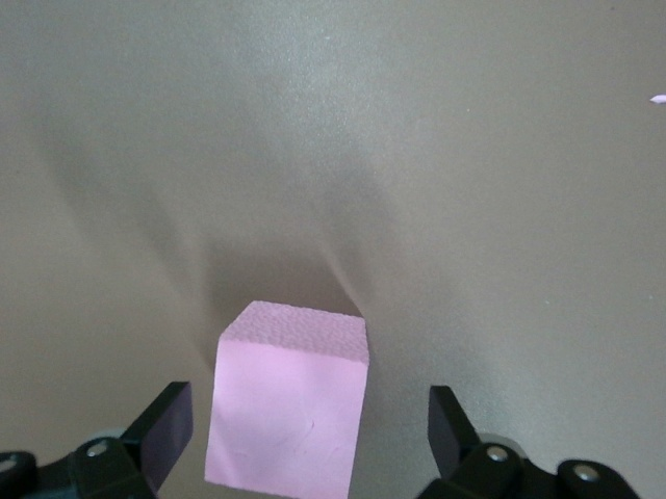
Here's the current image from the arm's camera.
shallower of the surface at 244,340 and the surface at 465,386: The surface at 244,340
depth at the surface at 608,119: 20.0 cm
viewer distance to the surface at 36,341: 22.3 cm
Euclidean distance the surface at 36,341 to the surface at 228,295: 11.3 cm
the surface at 228,295 depth (from camera): 21.6 cm
depth to the surface at 599,159: 20.2 cm
the surface at 616,237 depth: 20.6 cm
the surface at 244,340 → the surface at 608,119 length: 20.4 cm
